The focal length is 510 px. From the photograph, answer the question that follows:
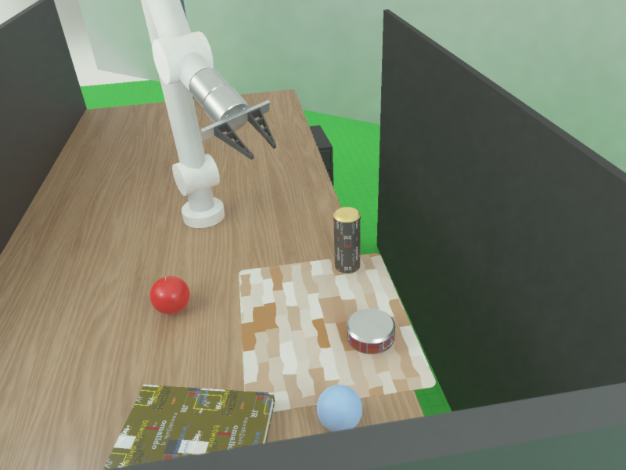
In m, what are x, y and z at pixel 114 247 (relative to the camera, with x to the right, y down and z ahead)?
(-0.455, 0.030, 1.181)

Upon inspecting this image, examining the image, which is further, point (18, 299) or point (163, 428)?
point (18, 299)

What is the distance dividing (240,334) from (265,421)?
21.3cm

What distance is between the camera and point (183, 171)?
1154mm

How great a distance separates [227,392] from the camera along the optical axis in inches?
31.39

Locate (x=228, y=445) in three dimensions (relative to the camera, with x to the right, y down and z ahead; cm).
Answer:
(-11.9, 29.5, 72.2)

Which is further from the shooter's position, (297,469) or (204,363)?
(204,363)

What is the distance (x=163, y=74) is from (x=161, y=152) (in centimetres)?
71.0

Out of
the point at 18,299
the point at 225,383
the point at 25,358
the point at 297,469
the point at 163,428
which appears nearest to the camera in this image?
the point at 297,469

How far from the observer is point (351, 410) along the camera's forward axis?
72.4 centimetres

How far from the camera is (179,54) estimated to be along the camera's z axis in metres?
0.894

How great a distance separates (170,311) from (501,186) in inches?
30.88

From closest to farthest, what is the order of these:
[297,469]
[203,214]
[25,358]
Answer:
[297,469], [25,358], [203,214]

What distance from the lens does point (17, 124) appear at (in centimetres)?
135.3

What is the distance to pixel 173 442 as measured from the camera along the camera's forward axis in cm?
73.0

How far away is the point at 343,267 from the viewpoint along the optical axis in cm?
104.9

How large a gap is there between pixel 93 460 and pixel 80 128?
136.7cm

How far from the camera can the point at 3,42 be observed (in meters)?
1.331

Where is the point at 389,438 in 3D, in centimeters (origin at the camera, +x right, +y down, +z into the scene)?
(3.3, 8.7, 22.2)

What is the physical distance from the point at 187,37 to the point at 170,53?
4.9cm

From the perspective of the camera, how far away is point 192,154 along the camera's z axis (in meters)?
1.150

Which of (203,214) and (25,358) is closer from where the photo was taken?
(25,358)

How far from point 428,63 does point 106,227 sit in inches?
40.62
